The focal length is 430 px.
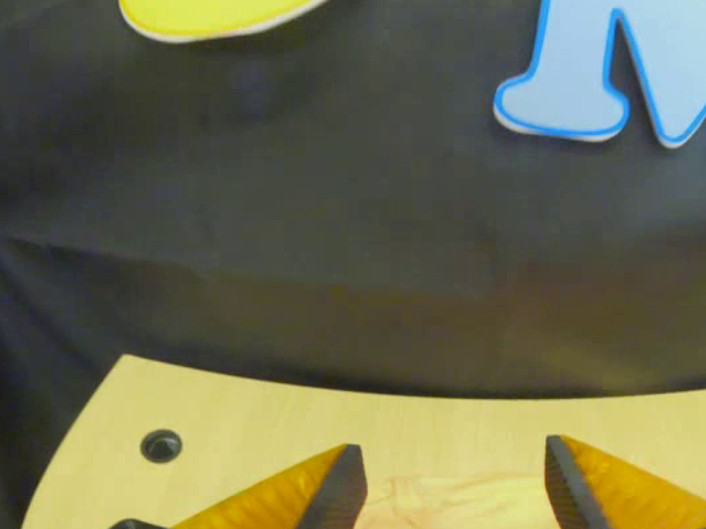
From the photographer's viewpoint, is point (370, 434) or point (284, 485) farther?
point (370, 434)

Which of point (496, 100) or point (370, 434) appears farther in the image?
point (370, 434)

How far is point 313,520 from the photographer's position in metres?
0.092

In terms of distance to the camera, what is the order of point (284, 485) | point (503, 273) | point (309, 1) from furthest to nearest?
point (503, 273) > point (309, 1) > point (284, 485)

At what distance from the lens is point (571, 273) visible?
414 mm

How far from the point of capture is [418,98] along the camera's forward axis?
14.52 inches

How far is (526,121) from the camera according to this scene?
0.345 metres

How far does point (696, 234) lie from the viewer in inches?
13.70

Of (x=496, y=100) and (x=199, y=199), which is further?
(x=199, y=199)

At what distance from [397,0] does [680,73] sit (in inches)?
11.09

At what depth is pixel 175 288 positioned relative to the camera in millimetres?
526

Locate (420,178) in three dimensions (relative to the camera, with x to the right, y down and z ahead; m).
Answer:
(0.064, -0.096, 0.406)

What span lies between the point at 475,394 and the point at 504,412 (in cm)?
5.0

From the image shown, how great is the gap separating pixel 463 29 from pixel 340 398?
51.9cm

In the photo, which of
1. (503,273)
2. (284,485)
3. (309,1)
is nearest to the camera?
(284,485)

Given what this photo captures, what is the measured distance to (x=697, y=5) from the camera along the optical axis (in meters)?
0.229

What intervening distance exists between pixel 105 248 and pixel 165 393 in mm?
246

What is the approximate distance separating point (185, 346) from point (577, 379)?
55.5 cm

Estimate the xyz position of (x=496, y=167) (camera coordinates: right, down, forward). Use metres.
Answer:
(0.136, -0.107, 0.382)

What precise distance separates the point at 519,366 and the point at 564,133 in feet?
1.084

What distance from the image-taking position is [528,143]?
362mm

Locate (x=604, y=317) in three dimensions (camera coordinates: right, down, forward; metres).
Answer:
(0.292, 0.074, 0.432)

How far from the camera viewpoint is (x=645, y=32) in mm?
265
